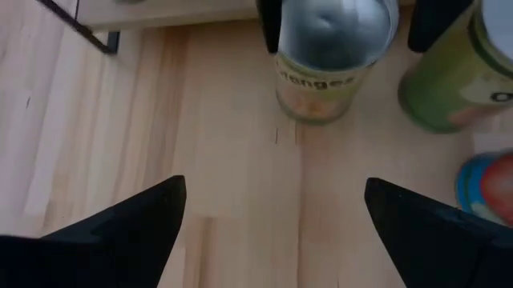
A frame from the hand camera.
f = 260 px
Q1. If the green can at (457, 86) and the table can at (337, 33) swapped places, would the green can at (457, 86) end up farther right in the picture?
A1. No

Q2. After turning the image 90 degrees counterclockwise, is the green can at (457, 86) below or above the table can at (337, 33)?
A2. Above

